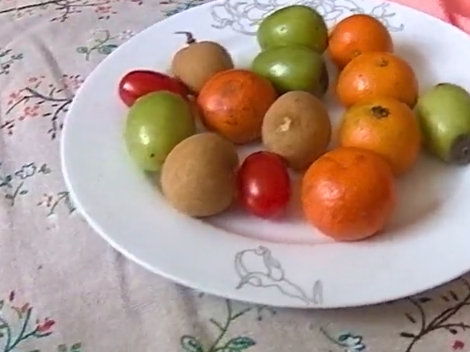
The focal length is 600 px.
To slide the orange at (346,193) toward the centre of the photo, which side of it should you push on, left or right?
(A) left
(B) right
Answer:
(B)
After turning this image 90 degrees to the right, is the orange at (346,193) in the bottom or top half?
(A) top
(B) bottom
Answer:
(B)
